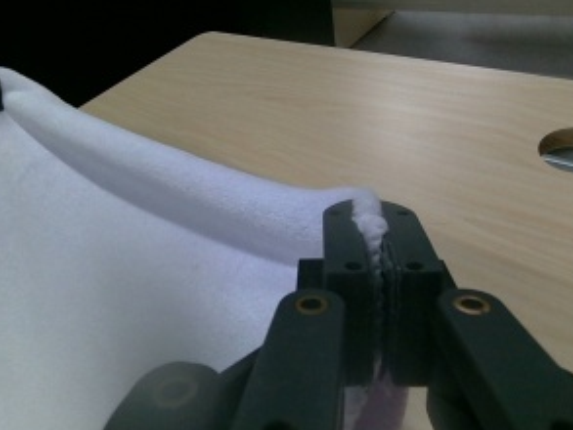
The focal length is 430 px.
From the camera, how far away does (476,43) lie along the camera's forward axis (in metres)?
1.57

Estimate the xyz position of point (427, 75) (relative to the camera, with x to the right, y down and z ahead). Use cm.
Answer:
(13.3, -13.2, 38.9)

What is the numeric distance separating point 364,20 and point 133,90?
157.4cm

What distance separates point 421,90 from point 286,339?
359mm

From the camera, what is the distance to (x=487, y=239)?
0.24m

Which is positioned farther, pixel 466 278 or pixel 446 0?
pixel 446 0

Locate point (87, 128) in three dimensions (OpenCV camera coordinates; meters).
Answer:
(-0.119, -0.052, 0.266)

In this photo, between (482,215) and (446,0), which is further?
(446,0)

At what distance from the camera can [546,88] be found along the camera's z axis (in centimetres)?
32.4

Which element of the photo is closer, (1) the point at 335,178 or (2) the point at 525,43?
(1) the point at 335,178

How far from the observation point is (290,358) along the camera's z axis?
0.06 metres

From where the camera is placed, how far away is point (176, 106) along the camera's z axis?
1.628ft

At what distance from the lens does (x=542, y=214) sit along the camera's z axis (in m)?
0.24

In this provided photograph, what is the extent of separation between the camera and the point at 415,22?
183.8 centimetres

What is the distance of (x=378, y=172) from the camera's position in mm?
315

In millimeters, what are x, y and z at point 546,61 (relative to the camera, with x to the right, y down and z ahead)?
(886, -525, 1358)

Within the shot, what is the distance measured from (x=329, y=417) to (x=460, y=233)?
0.23 metres

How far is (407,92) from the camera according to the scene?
37.8 cm

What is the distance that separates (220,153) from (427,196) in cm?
19.9

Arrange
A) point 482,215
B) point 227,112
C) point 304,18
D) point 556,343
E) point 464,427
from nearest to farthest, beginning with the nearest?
point 464,427 < point 556,343 < point 482,215 < point 227,112 < point 304,18

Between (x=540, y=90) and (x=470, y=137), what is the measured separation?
7.9 centimetres

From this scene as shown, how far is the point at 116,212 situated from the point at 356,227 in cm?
17.8

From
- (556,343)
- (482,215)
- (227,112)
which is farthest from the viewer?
(227,112)
